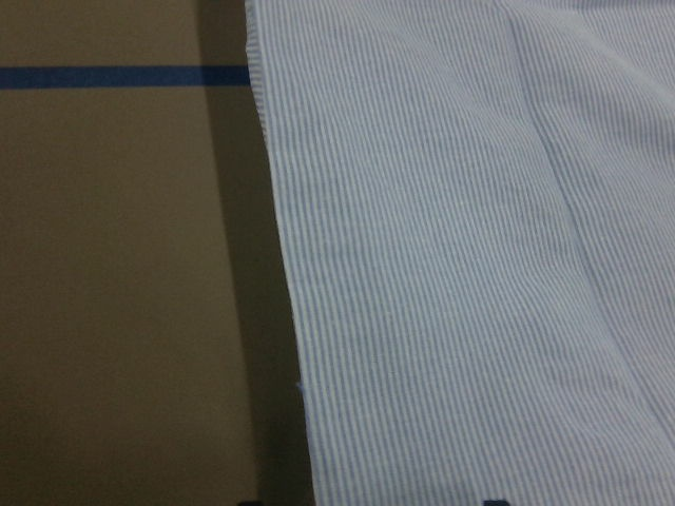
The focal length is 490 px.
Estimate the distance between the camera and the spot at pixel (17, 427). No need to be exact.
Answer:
15 centimetres
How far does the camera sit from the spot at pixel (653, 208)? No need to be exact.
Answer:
21 centimetres
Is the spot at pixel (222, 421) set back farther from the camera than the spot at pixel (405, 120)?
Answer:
no
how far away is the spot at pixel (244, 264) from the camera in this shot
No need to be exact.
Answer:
18 centimetres
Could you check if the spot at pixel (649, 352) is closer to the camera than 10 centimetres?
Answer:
no
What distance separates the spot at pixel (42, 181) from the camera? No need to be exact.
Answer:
17 centimetres
